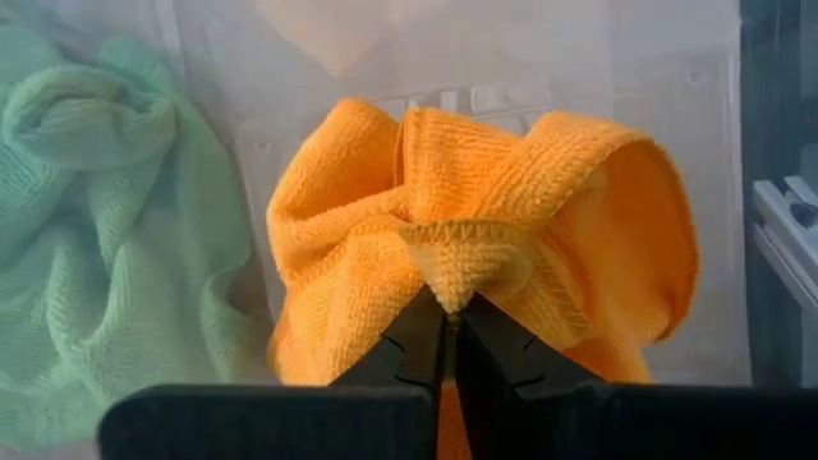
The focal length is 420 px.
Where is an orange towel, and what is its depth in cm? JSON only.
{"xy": [538, 219], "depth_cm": 9.6}
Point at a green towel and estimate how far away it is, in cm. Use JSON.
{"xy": [125, 249], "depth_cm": 15.4}
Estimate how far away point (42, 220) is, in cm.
14.8
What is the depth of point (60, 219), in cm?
14.9
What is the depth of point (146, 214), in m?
0.16
